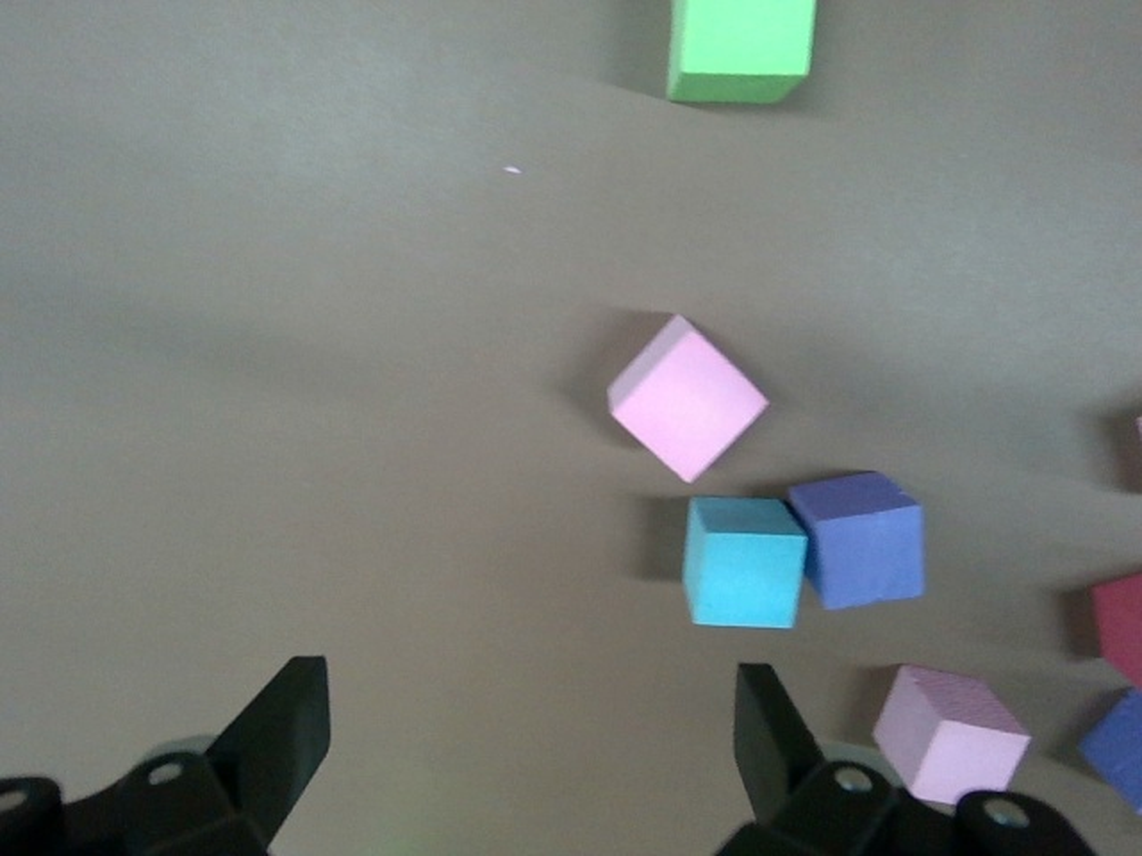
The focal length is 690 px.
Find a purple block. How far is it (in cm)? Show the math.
Location: (862, 521)
Endpoints: (851, 477), (873, 602)
Span in the image = √((873 - 851)² + (602 - 477)²) = 127 px
True span ≈ 7.7 cm
Distance from the camera = focal length · true span / span in the image = 690 · 7.7 / 127 = 41.8 cm
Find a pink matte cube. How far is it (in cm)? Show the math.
Location: (684, 400)
Endpoints: (643, 442), (724, 357)
Span in the image = √((724 - 643)² + (442 - 357)²) = 117 px
True span ≈ 6.4 cm
Distance from the camera = focal length · true span / span in the image = 690 · 6.4 / 117 = 37.7 cm
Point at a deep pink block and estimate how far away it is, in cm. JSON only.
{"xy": [1116, 598], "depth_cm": 45.7}
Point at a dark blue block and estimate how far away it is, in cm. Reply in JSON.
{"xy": [1112, 748], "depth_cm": 48.4}
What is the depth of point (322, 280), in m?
0.420
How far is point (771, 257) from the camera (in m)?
0.412
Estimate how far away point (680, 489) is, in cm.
45.5
